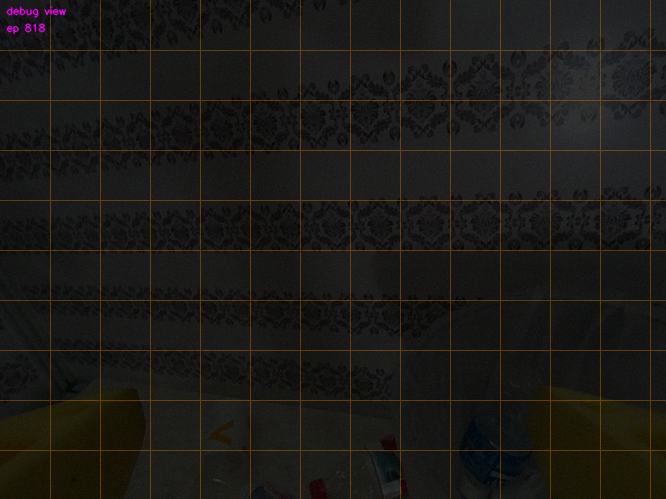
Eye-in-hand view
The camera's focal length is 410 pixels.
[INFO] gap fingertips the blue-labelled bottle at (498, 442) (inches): 15.7
